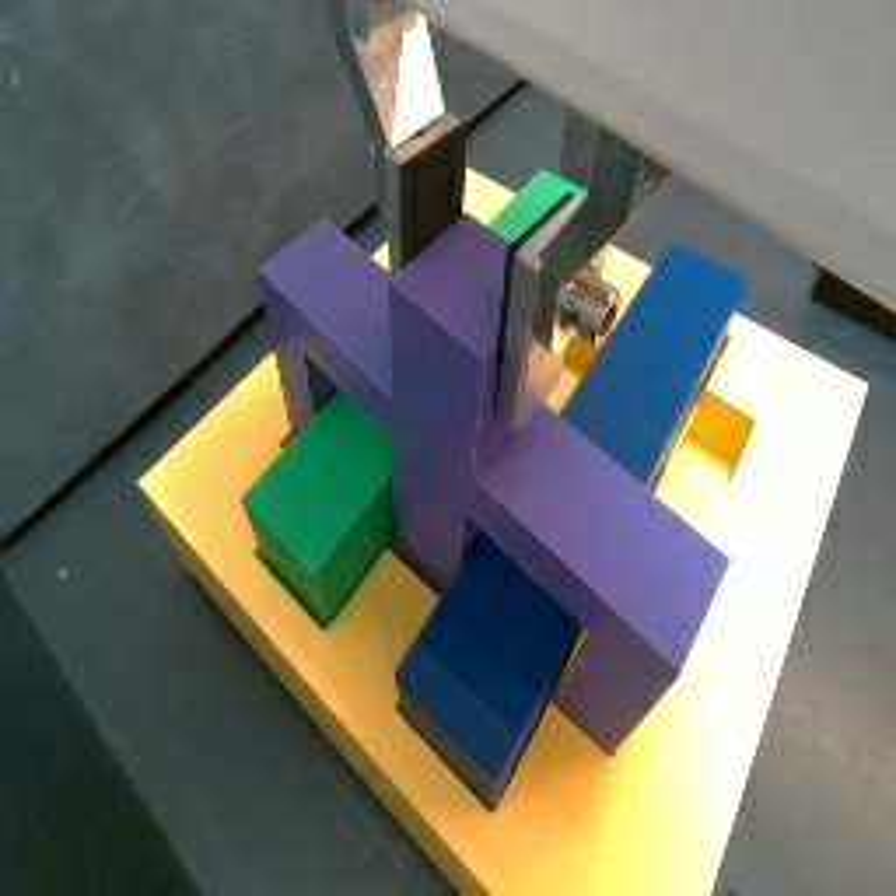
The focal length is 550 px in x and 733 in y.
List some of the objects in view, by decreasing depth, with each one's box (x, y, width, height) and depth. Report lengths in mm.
green block: [490, 172, 94, 73], 276 mm
yellow board: [140, 318, 724, 578], 224 mm
blue block: [564, 245, 185, 238], 209 mm
green block: [245, 392, 151, 234], 185 mm
blue block: [396, 536, 185, 272], 156 mm

